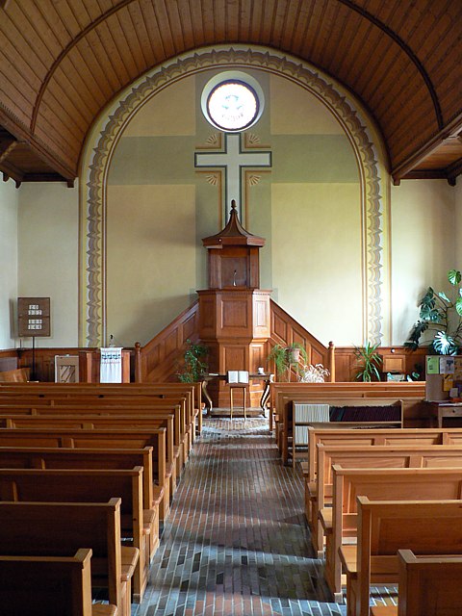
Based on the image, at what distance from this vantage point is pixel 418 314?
12.0 metres

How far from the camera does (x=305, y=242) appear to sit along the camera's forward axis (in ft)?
40.1

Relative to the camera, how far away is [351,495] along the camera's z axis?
10.8 feet

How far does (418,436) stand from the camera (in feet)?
14.6

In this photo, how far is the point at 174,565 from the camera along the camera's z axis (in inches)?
145

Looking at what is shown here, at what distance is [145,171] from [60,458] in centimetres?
958

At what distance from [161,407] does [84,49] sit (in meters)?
7.42

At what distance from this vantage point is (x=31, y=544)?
91.1 inches

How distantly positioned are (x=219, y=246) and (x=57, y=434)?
25.7 feet

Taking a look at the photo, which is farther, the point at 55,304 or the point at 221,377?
the point at 55,304

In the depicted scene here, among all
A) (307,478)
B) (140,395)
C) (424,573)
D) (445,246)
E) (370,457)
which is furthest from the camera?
(445,246)

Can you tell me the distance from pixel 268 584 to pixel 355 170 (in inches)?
402

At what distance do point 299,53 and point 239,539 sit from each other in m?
10.7

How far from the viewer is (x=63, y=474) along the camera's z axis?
2.92m

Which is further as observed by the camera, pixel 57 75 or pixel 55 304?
pixel 55 304

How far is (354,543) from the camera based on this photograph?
3258 mm

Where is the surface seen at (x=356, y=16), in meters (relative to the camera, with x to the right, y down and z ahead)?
(2.19, -5.08, 10.05)

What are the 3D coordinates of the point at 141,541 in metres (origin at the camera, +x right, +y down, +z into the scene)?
(-0.49, 1.29, 3.19)

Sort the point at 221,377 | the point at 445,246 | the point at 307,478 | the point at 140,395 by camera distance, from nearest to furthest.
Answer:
the point at 307,478 → the point at 140,395 → the point at 221,377 → the point at 445,246

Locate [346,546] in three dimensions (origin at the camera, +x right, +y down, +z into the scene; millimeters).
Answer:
(639, 1312, 3172)

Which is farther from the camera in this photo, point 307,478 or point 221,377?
point 221,377

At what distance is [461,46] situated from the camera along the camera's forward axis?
8.30m

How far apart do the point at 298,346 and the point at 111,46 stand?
6635mm
